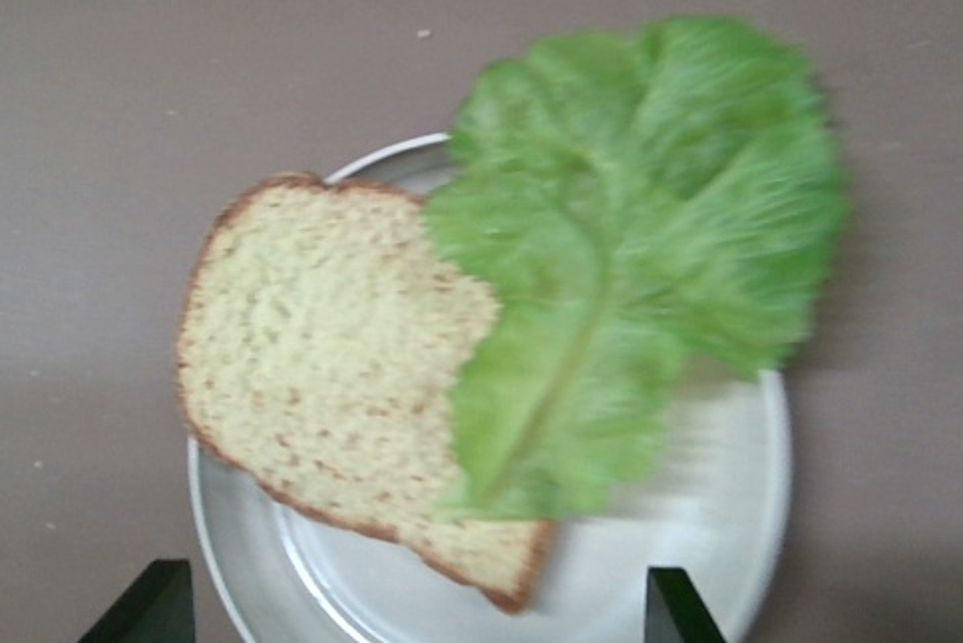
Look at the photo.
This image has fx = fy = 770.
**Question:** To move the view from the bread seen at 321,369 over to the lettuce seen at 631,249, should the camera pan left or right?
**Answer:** Right.

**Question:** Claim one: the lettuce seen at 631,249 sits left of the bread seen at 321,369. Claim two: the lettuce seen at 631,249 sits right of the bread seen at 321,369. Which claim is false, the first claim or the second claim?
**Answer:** The first claim.

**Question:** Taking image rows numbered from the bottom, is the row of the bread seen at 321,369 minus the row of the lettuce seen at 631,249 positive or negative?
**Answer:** Negative.

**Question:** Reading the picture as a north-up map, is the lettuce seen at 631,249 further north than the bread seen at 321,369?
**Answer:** Yes.

